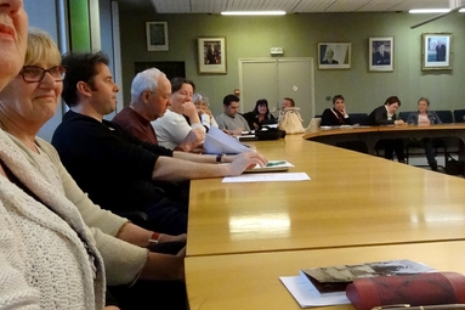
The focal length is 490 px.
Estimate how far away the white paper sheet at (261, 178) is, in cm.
214.1
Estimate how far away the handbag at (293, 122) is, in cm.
564.1
